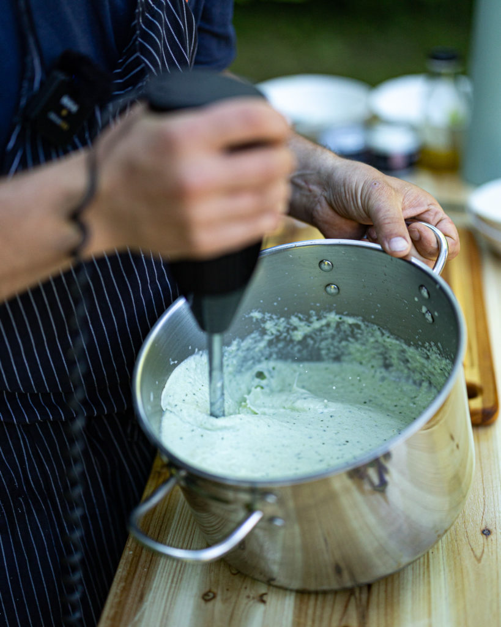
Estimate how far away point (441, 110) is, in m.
1.512
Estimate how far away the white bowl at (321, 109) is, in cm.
173.3
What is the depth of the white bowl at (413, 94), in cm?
165.9
